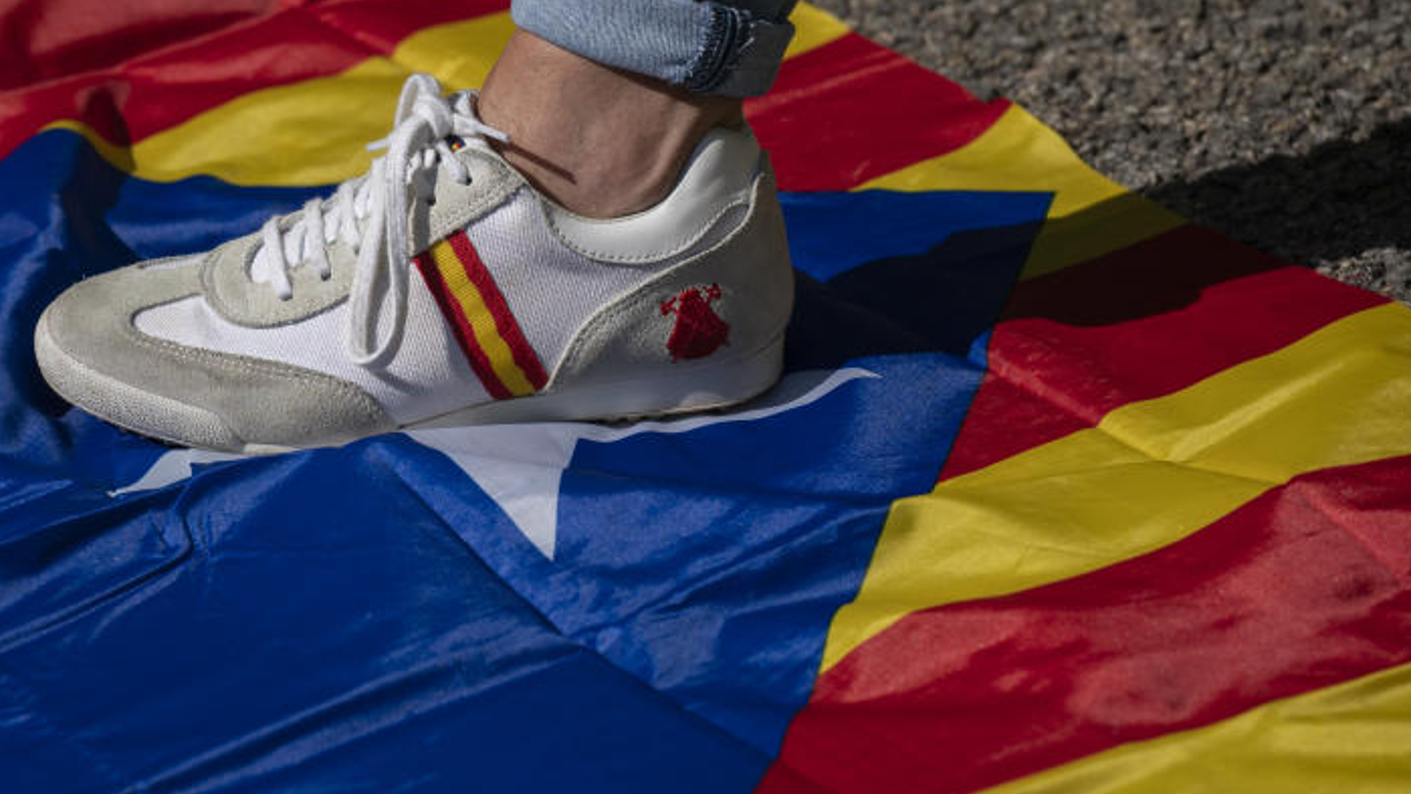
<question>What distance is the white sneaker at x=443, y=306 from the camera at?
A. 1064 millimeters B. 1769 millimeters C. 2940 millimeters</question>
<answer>A.</answer>
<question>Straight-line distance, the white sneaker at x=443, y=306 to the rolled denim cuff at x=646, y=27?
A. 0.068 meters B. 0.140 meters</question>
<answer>B.</answer>
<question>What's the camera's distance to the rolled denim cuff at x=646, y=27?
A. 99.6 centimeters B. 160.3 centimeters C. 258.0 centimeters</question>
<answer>A.</answer>
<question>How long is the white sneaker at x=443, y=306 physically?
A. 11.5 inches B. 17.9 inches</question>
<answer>A.</answer>
